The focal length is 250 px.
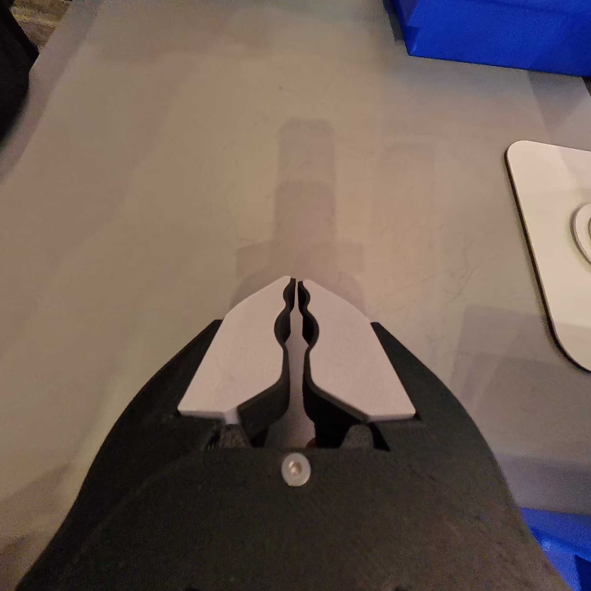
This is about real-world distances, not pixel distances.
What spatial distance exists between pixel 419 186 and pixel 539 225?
4.38 inches

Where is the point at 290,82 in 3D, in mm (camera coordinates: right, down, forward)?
(-5, -208, 243)

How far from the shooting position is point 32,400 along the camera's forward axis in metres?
0.137

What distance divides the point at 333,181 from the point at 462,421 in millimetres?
197

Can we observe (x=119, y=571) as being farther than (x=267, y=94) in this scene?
No

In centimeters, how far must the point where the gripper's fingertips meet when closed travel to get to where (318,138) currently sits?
15.7

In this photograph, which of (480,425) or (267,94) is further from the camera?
(267,94)

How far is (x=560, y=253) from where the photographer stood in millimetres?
212

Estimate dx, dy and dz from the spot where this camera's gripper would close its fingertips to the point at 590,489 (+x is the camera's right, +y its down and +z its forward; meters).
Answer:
(0.187, 0.131, 0.013)

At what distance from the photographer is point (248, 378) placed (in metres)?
0.073

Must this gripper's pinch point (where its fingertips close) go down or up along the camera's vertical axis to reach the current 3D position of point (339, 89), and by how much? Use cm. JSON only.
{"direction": "up", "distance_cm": 19.8}

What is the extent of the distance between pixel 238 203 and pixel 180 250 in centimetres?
5.7

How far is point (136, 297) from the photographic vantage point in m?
0.161

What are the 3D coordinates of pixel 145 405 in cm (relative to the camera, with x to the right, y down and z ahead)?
(-4.0, 2.9, 6.6)

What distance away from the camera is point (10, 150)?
0.597 feet

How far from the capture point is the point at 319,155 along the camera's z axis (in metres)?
0.218

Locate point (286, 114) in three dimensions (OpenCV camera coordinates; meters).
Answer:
(-0.008, -0.167, 0.229)

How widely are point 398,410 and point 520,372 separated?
0.176 meters

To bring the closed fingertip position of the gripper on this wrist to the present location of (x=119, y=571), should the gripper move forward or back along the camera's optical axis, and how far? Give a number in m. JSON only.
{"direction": "back", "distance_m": 0.107}

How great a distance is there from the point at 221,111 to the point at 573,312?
335 mm

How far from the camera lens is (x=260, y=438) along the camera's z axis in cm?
14.4

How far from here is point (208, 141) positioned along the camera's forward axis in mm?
208

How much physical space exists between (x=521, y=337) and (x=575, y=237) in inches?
4.65

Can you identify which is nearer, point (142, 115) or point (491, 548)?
point (491, 548)

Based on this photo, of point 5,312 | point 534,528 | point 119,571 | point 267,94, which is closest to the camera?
point 119,571

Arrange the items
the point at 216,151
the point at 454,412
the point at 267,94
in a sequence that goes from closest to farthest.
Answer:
the point at 454,412 → the point at 216,151 → the point at 267,94

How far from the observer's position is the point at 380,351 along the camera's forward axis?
8.3 cm
